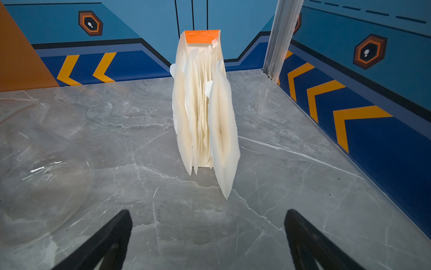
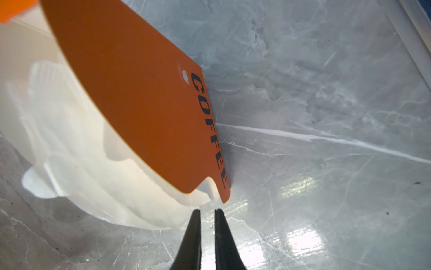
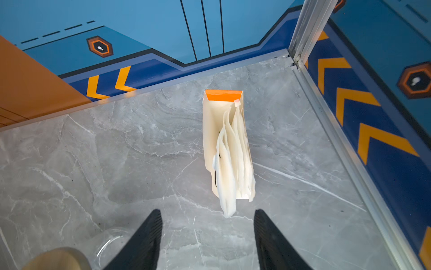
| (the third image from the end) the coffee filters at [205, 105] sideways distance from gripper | Left by 4mm. |
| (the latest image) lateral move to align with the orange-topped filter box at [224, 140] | Right by 20mm. |
